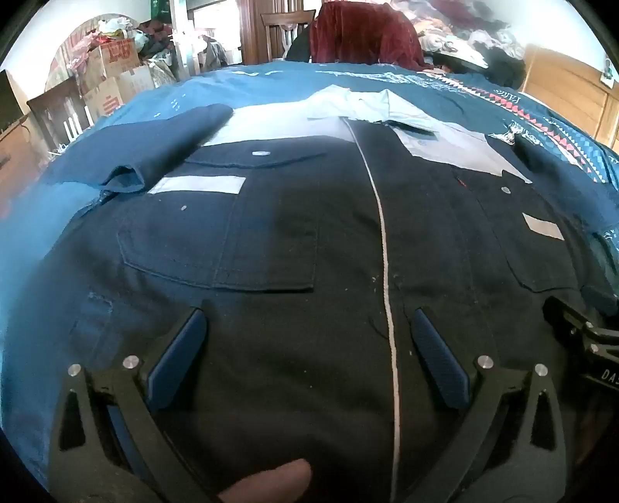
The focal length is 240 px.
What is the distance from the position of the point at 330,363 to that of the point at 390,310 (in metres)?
0.038

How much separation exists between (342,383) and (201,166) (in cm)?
19.2

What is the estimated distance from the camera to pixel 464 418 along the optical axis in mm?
38

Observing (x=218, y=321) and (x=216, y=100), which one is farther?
(x=216, y=100)

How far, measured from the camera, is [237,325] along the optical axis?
0.098 m

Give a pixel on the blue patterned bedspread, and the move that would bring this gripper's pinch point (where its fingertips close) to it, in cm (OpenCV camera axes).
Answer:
(270,83), offset (-8.0, -41.0, 30.9)

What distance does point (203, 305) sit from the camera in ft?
0.333

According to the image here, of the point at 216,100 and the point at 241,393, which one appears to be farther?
the point at 216,100

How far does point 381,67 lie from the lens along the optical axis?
2.556 ft

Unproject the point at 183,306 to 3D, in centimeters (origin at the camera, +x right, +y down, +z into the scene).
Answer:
(-5.8, 2.7, 10.0)

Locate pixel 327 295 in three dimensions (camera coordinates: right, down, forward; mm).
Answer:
(10, 21, 109)

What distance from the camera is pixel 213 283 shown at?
0.358 feet

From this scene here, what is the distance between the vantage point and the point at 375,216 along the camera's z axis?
5.57 inches

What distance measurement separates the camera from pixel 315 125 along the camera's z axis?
249 millimetres

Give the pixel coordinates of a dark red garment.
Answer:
(363,35)

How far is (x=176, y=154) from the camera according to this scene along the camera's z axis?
18.9 centimetres

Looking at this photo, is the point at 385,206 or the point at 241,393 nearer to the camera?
the point at 241,393

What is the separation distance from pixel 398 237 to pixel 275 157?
117mm

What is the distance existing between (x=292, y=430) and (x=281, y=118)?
0.305m

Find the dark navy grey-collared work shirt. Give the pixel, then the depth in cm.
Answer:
[293, 216], 13.8 cm
